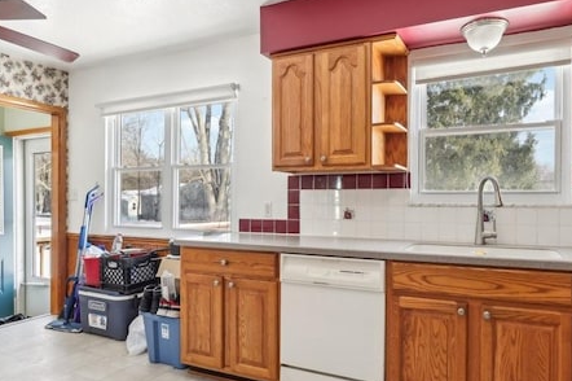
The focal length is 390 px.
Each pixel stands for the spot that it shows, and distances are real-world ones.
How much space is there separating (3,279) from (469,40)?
565cm

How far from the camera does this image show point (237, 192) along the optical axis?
3278 millimetres

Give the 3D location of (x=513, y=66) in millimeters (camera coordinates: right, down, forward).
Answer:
(1397, -757, 2287)

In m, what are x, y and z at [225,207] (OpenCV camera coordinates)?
(-0.51, 0.16, 3.45)

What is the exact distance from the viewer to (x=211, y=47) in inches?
137

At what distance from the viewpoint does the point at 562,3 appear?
187 centimetres

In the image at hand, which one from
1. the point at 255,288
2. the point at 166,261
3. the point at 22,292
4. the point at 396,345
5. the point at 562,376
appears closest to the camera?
the point at 562,376

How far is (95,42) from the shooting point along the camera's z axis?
3.54m

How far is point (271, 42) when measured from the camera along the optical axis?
2.68m

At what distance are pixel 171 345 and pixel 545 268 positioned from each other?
2.37 m

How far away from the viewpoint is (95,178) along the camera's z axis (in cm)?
417

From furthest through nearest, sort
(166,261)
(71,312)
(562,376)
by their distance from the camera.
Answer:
(71,312)
(166,261)
(562,376)

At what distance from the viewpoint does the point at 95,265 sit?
3543mm

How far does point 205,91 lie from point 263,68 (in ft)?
1.88

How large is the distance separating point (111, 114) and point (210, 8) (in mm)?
1750

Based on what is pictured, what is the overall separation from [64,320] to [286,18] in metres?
3.39

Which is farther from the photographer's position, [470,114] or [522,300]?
[470,114]

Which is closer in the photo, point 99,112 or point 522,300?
point 522,300

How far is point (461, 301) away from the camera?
69.4 inches

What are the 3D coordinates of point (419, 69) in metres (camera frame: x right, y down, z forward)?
(0.91, -0.81, 2.58)

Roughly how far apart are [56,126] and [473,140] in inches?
160

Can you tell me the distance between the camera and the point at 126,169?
4.05m

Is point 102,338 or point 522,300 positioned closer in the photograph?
point 522,300
